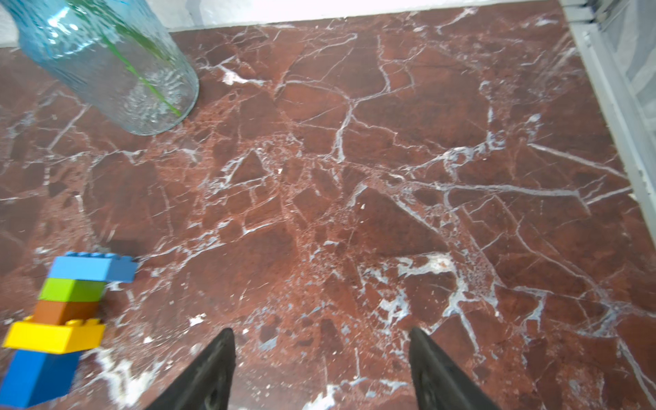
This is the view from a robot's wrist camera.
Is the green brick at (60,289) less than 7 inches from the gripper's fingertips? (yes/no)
No

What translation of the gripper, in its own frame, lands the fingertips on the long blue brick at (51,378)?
Left 9.7 inches / down 5.3 inches / forward 2.2 inches

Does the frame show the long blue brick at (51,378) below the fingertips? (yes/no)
Yes

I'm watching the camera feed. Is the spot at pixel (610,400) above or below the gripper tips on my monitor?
Below

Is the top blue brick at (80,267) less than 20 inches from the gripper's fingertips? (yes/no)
Yes

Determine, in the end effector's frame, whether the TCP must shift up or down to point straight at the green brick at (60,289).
Down

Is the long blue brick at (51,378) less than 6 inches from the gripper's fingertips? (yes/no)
No

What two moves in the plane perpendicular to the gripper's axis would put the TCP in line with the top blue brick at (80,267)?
Left 9.4 inches / down 2.5 inches

